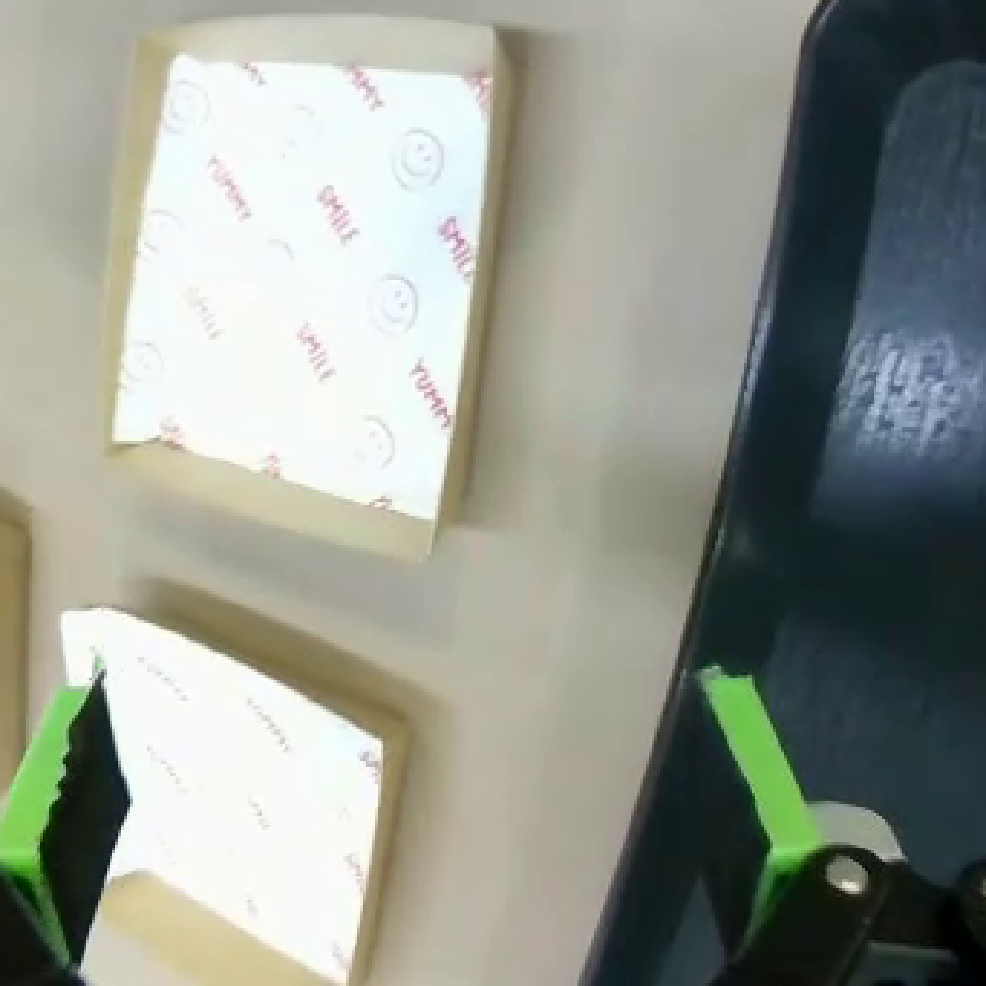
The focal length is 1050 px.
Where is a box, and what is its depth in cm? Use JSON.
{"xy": [309, 160], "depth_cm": 32.2}
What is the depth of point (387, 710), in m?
0.330
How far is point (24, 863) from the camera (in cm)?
9.7
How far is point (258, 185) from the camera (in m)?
0.334
